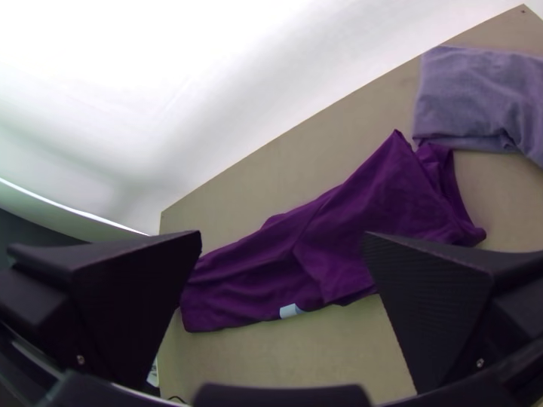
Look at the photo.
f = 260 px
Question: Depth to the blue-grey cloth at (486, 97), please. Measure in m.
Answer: 0.21 m

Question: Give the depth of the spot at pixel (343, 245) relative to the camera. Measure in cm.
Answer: 35 cm

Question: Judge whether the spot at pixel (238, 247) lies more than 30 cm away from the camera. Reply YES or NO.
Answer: YES

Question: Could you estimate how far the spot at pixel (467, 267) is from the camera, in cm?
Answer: 4 cm

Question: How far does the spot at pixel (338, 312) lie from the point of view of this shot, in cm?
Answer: 35 cm

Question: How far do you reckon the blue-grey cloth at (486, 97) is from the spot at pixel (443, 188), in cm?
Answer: 13 cm

